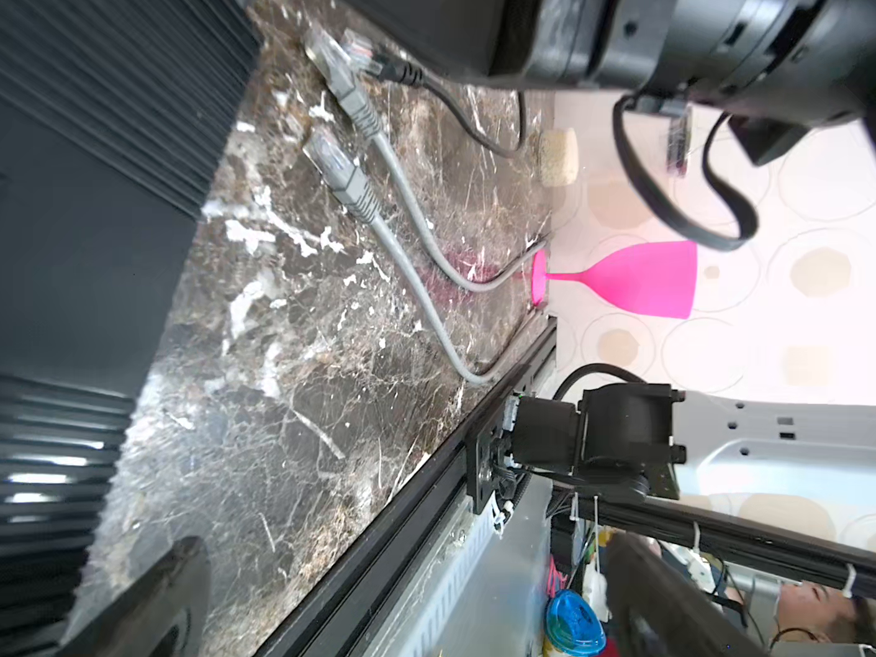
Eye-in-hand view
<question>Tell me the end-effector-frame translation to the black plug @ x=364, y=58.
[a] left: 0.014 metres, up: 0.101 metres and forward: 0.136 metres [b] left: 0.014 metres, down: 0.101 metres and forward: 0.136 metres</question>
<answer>a</answer>
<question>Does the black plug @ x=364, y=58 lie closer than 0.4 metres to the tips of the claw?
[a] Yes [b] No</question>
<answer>a</answer>
